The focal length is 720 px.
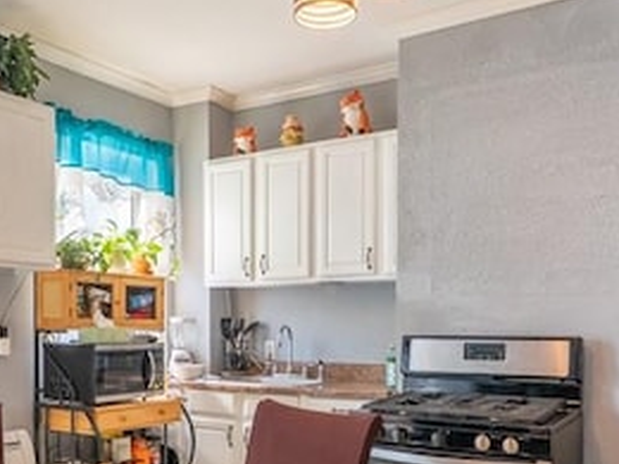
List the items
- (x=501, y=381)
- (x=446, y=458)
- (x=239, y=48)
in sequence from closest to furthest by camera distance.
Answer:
1. (x=446, y=458)
2. (x=501, y=381)
3. (x=239, y=48)

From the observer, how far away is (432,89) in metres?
3.53

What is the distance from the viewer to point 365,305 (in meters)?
4.29

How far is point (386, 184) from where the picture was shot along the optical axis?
152 inches

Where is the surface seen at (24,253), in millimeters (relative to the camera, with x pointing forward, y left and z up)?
(3202, 1312, -100)

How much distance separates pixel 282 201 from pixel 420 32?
1.15m

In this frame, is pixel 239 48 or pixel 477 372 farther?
pixel 239 48

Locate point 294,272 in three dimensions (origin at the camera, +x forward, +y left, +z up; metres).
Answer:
(4.10, 0.10, -0.24)

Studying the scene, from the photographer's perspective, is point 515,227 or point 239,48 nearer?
point 515,227

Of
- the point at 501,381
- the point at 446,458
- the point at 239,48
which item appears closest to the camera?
the point at 446,458

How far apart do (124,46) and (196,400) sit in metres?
1.94

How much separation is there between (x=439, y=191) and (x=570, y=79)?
27.1 inches

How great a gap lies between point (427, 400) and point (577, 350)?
64cm

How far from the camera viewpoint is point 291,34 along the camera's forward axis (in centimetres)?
375

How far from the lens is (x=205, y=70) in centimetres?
423

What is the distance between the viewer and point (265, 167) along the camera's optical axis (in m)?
4.25

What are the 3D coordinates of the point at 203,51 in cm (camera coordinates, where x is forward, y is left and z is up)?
(393, 58, 93)

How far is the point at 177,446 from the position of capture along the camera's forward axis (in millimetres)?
3984

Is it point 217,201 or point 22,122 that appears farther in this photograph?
point 217,201

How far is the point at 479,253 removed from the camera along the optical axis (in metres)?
3.33

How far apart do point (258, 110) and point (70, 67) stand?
4.12 feet

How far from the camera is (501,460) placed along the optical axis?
8.31 feet

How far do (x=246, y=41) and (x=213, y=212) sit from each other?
1064 mm
